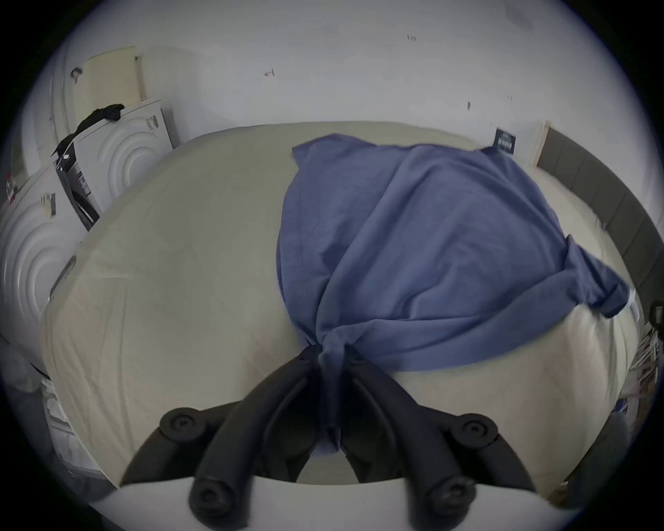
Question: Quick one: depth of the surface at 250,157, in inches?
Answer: Approximately 14.5 inches.

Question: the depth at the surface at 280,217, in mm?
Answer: Approximately 213 millimetres.

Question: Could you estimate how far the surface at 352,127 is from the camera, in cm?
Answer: Approximately 56.9 centimetres.

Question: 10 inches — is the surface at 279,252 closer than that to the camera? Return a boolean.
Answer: True

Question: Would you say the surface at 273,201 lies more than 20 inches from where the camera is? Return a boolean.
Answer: False

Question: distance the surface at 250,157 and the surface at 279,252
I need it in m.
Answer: Approximately 0.328 metres.

